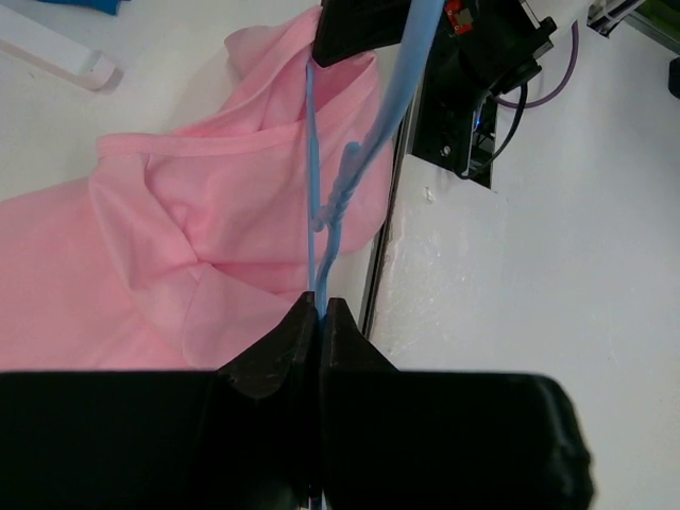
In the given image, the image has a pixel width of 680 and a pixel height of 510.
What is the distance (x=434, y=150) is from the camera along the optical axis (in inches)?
19.04

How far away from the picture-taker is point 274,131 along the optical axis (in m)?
0.304

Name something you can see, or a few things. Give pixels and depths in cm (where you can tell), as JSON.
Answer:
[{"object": "shirt", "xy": [171, 244], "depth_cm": 31.4}, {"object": "wire", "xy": [316, 159]}]

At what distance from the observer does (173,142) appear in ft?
0.945

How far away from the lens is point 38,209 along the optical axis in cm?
34.0

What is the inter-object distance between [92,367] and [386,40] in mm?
321

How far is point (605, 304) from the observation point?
539 millimetres

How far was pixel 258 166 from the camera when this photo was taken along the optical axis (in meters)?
0.313

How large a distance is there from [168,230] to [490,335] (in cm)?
34.8

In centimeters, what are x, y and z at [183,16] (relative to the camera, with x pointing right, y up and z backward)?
(-16.0, 24.7, -42.0)

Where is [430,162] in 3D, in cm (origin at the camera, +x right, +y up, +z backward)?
(10.5, 11.2, -48.2)

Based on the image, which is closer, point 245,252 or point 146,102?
point 245,252

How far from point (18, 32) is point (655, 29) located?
35.67 inches

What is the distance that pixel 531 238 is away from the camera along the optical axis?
518mm

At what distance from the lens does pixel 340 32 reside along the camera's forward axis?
23.4 centimetres

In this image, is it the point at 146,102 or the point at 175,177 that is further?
the point at 146,102

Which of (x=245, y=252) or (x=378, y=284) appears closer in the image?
(x=245, y=252)

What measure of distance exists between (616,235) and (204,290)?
0.555m
